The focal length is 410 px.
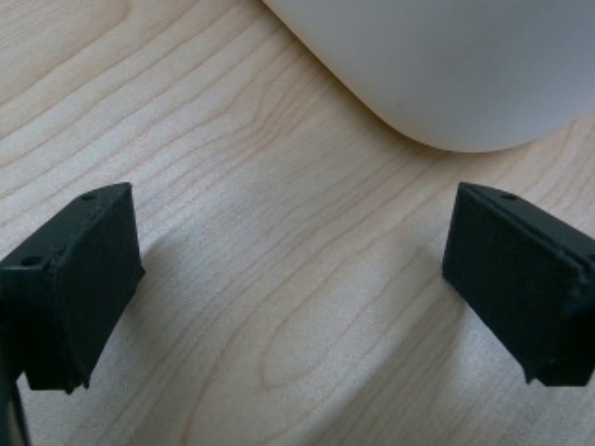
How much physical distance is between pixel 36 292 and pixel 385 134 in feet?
0.379

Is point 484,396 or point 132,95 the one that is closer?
point 484,396

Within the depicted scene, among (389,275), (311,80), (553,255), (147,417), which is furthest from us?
(311,80)

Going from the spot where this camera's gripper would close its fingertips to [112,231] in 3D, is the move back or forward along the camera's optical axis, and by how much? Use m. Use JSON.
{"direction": "back", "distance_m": 0.025}

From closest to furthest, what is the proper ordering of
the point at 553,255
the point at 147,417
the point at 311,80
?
the point at 553,255
the point at 147,417
the point at 311,80

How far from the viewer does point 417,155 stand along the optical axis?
5.49 inches

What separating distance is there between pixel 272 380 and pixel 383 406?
0.100ft

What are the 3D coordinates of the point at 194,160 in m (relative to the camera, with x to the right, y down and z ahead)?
(-0.034, -0.020, 0.129)

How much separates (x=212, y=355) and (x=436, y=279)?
0.068m

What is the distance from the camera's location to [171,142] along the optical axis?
13.0 cm

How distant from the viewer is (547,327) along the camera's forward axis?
0.079 metres

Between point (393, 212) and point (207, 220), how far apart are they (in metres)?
0.059

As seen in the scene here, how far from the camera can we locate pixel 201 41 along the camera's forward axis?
0.145 metres

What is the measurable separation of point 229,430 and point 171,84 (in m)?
0.111

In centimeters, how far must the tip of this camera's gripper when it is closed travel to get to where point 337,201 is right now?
2.8

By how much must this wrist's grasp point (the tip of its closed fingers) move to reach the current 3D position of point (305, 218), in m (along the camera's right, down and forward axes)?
(0.006, 0.003, 0.019)

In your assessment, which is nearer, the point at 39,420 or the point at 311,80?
the point at 39,420

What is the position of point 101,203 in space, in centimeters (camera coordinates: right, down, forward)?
(-4.3, -0.4, 8.4)

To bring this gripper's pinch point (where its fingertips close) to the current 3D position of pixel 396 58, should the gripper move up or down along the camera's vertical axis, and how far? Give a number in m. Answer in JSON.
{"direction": "up", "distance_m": 0.034}

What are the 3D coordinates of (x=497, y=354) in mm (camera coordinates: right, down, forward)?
(56, 37, 117)

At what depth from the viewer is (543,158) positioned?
0.146 m

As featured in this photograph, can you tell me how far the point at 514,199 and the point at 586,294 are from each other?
29 mm

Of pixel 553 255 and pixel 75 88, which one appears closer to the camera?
pixel 553 255

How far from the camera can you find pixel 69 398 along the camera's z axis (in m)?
0.100

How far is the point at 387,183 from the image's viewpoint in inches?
5.32

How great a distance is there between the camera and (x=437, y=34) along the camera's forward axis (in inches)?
3.38

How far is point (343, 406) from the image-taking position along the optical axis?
4.24 inches
